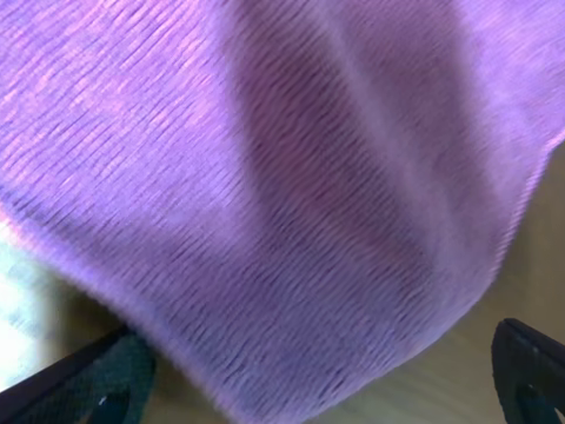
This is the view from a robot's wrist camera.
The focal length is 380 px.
Lining up with the cloth at (260, 159) — what's the left/right and up/down move for the gripper (mm)? A rough figure will do. Leave out the unit. Count left and up as positive.
(+14, +42)
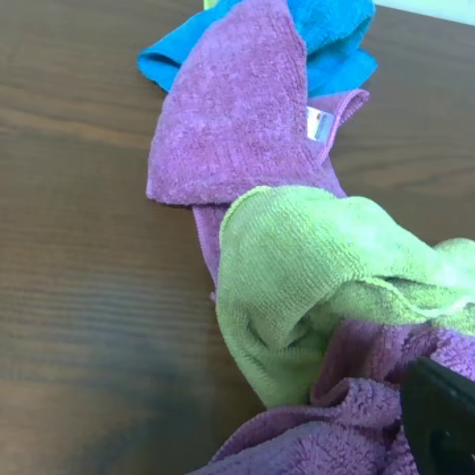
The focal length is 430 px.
Lining up with the white tag at (319, 119) — what's the left/right and up/down move for the gripper (mm)? A rough figure will do. Leave out the unit. Count left and up as positive.
(-89, +22)
